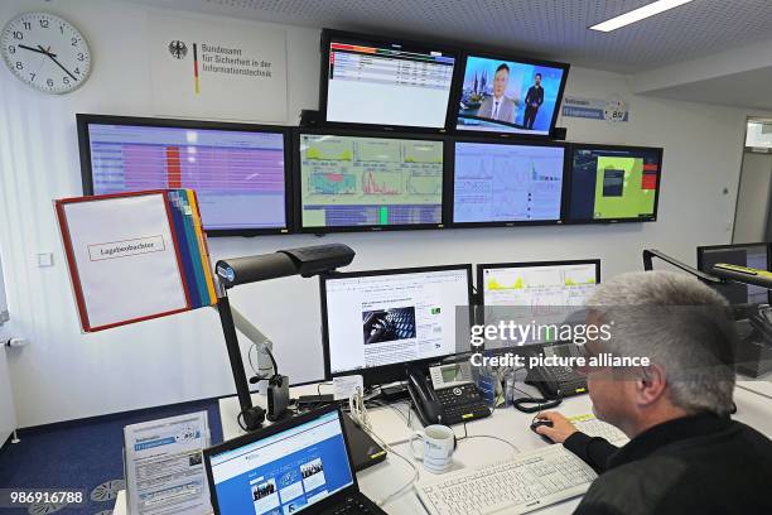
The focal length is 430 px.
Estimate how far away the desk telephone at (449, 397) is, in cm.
150.9
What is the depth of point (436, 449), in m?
1.20
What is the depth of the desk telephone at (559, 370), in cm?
170.2
